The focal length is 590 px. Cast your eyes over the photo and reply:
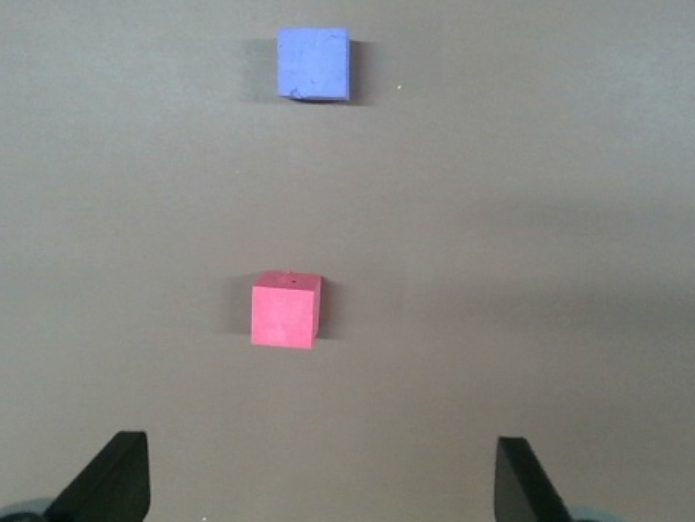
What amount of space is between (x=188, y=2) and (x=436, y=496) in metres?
0.59

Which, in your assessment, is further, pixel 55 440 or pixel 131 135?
pixel 55 440

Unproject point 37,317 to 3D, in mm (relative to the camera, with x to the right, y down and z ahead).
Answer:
(-339, 62, 648)

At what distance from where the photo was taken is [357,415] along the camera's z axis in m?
0.65

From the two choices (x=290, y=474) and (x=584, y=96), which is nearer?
(x=584, y=96)

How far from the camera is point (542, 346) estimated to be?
2.037 feet

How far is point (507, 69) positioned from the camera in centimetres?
56.1

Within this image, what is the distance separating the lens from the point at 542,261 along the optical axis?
60.1 centimetres

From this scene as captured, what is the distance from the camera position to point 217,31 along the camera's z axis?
1.870ft

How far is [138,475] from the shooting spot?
0.486 ft

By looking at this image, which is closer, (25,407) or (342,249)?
(342,249)

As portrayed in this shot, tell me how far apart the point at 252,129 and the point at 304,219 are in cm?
10.4

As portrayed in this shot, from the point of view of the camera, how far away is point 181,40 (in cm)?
57.4

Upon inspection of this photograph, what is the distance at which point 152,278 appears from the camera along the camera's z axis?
0.63 m

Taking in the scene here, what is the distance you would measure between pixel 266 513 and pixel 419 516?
17.6 cm

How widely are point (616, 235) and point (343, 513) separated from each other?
430 mm

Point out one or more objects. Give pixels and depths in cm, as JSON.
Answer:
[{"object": "purple cube", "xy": [311, 64], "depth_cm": 51.5}, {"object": "red-pink cube", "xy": [286, 310], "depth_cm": 57.1}]

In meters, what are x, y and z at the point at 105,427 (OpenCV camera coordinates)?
(-0.274, 0.188, 0.673)
